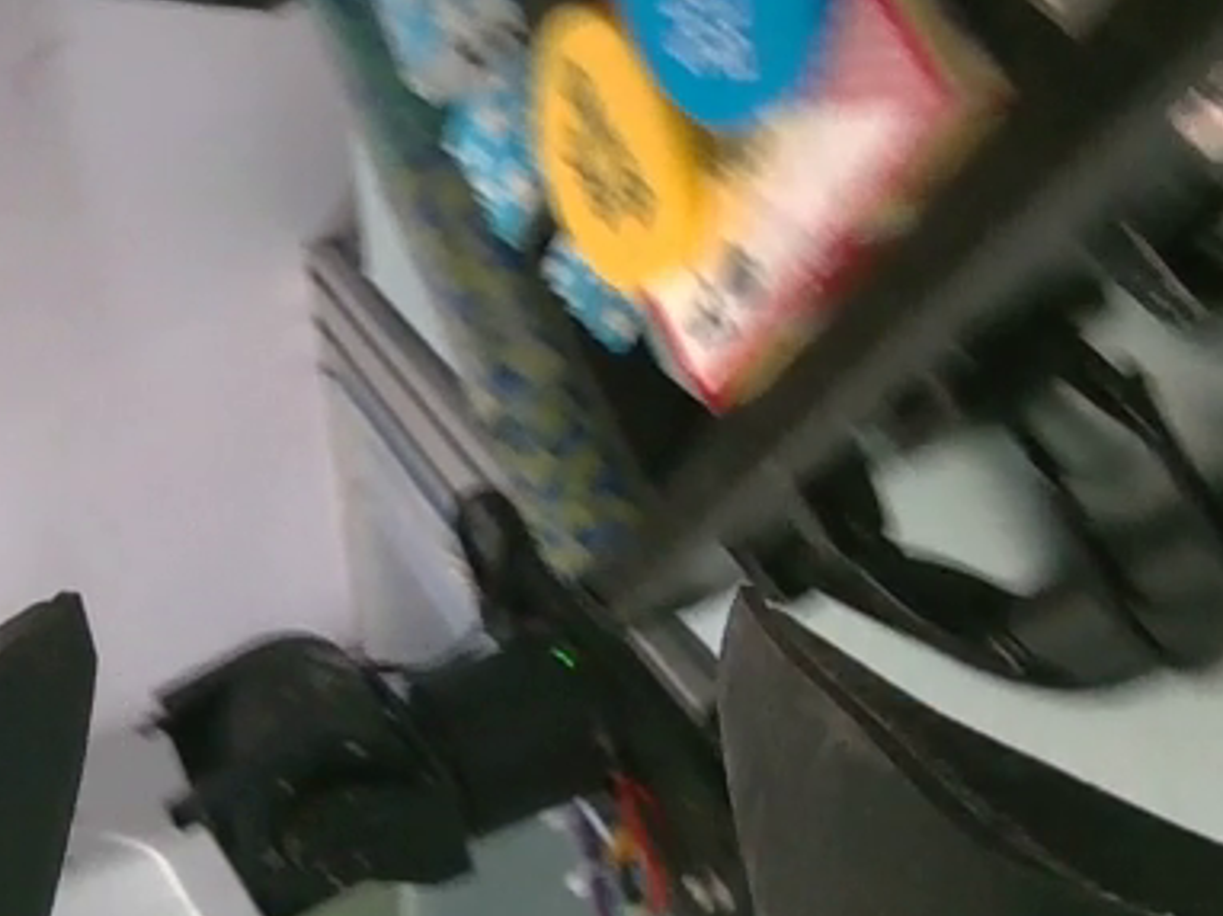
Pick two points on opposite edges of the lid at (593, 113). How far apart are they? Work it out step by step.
Actual span ≈ 5.0 cm
Opposite edges: (545, 23), (675, 266)
Span in the image = √((675 - 545)² + (266 - 23)²) = 276 px
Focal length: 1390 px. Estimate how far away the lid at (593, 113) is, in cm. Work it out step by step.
Depth = focal length · actual span / span in the image = 1390 · 5.0 / 276 = 25.2 cm
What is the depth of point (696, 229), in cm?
23.2
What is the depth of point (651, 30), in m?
0.215
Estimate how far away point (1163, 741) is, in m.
0.250
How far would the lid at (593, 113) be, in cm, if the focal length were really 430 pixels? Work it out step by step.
Depth = focal length · actual span / span in the image = 430 · 5.0 / 276 = 7.8 cm
